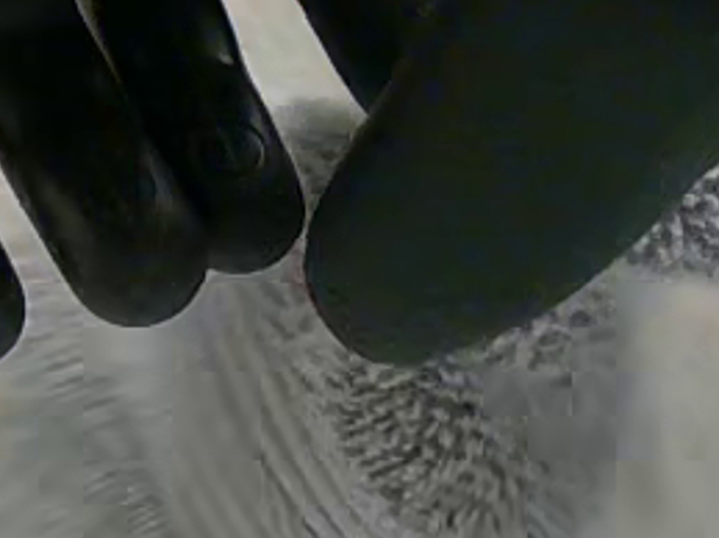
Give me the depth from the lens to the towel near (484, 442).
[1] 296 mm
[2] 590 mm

2

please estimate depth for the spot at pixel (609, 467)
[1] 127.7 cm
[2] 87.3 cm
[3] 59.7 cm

3

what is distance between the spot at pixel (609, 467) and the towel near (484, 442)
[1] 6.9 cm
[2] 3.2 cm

1

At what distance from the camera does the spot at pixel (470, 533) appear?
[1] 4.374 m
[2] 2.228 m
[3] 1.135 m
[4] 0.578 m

4

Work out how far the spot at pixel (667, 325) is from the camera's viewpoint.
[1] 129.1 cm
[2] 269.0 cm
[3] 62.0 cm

3

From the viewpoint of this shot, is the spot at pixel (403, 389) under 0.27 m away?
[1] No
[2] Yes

1

